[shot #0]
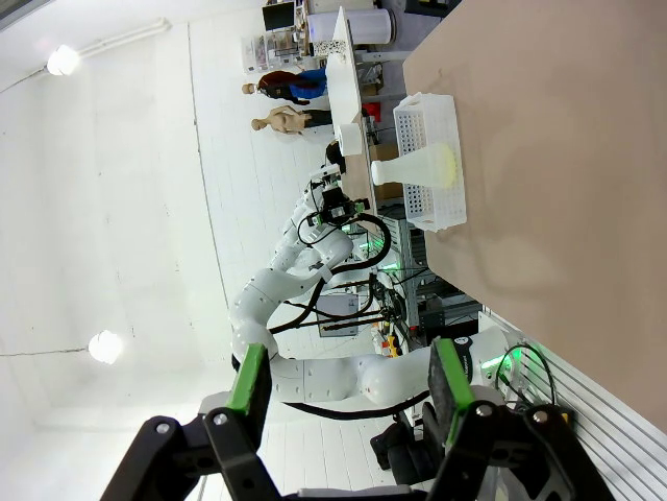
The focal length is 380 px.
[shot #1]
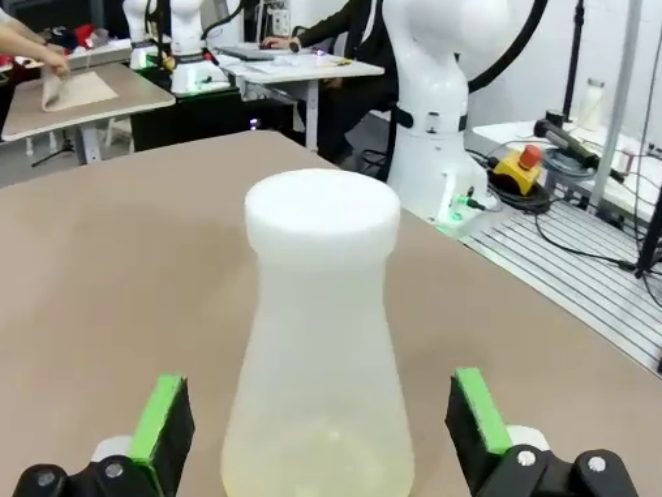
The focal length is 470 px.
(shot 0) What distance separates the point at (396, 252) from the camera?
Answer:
about 6.8 feet
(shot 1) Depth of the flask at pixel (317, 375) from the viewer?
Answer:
about 0.5 feet
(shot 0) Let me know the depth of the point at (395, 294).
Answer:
about 7.0 feet
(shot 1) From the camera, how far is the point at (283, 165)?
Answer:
about 2.1 feet
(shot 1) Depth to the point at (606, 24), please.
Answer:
about 6.3 feet
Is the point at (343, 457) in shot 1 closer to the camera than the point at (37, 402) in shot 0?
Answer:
yes
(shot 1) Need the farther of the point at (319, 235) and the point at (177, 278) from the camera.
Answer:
the point at (177, 278)
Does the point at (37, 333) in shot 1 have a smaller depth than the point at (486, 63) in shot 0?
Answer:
yes
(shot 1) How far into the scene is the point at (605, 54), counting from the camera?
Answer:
about 6.5 feet
